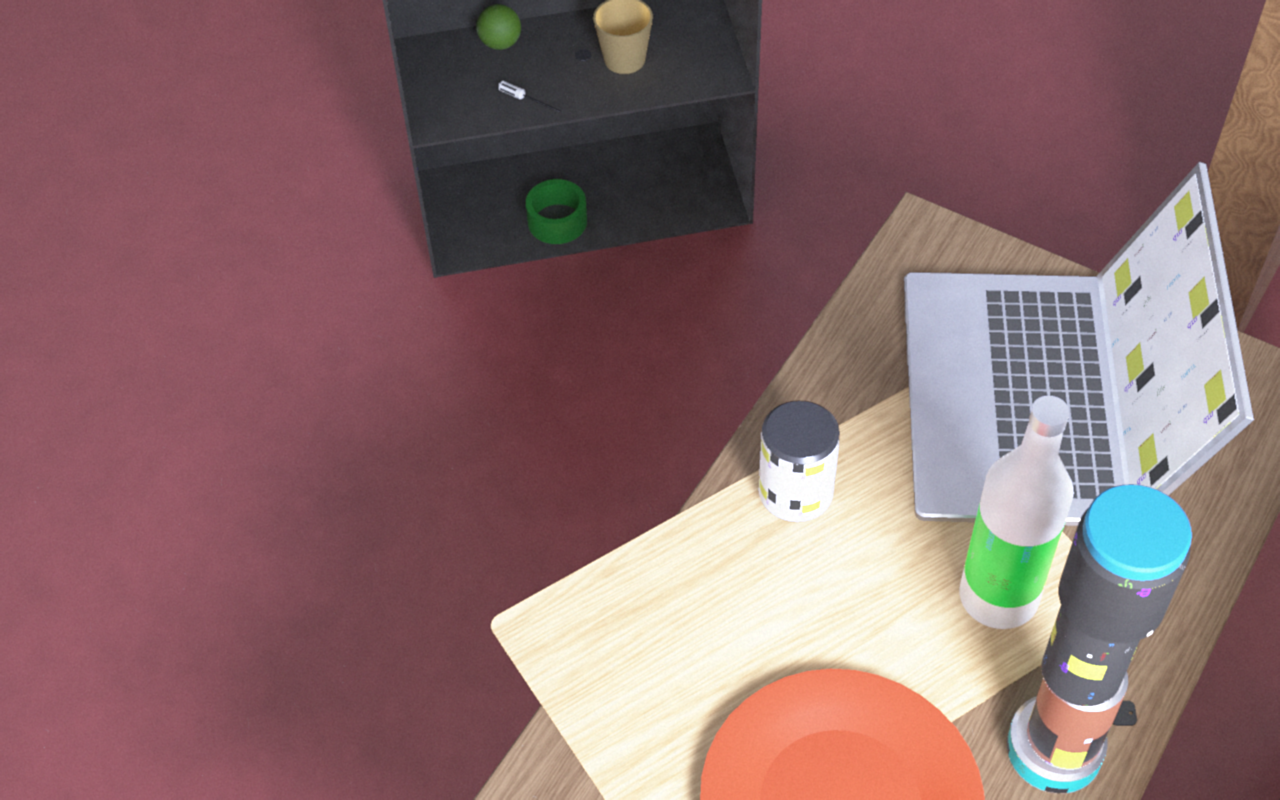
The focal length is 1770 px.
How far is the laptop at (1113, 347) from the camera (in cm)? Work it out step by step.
Physical size ≈ 33.6 cm
Edge pixels: (909, 386), (1235, 325)
Size in the image = √((1235 - 909)² + (386 - 325)²) = 332 px
Distance from the camera = focal length · physical size / size in the image = 1770 · 33.6 / 332 = 179.1 cm
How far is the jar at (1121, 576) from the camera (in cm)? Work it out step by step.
Physical size ≈ 12.6 cm
Edge pixels: (1100, 640), (1151, 488)
Size in the image = √((1151 - 1100)² + (640 - 488)²) = 160 px
Distance from the camera = focal length · physical size / size in the image = 1770 · 12.6 / 160 = 139.4 cm
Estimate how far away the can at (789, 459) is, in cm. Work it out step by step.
Physical size ≈ 7.2 cm
Edge pixels: (760, 457), (836, 464)
Size in the image = √((836 - 760)² + (464 - 457)²) = 76 px
Distance from the camera = focal length · physical size / size in the image = 1770 · 7.2 / 76 = 167.7 cm
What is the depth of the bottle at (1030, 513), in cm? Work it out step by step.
Physical size ≈ 7.4 cm
Edge pixels: (980, 501), (1064, 522)
Size in the image = √((1064 - 980)² + (522 - 501)²) = 87 px
Distance from the camera = focal length · physical size / size in the image = 1770 · 7.4 / 87 = 150.6 cm
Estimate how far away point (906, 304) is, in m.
1.894
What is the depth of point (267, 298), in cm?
278.6
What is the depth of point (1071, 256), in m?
2.796
